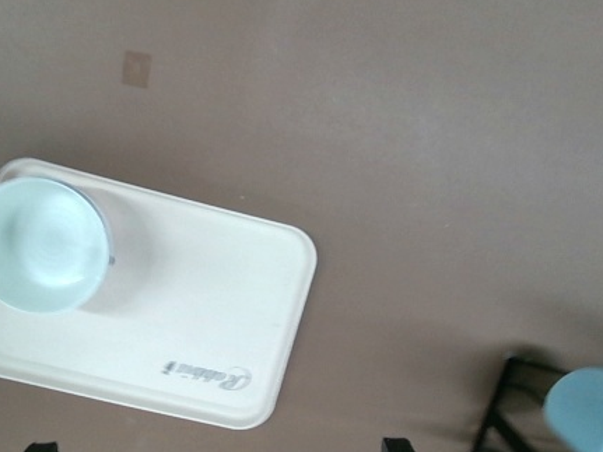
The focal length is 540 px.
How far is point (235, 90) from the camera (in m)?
0.49
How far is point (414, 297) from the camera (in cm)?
54.6
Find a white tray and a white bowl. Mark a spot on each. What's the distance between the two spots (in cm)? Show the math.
White tray: at (186, 333), depth ≈ 54.4 cm
White bowl: at (37, 238), depth ≈ 50.2 cm
Gap across the image ≈ 16.4 cm
Depth gap = 54.4 − 50.2 = 4.2 cm
Straight-line distance = √(gap across the image² + depth gap²) = √(16.4² + 4.2²) = 16.9 cm
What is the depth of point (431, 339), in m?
0.56
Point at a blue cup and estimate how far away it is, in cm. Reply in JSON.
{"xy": [596, 413], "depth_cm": 44.6}
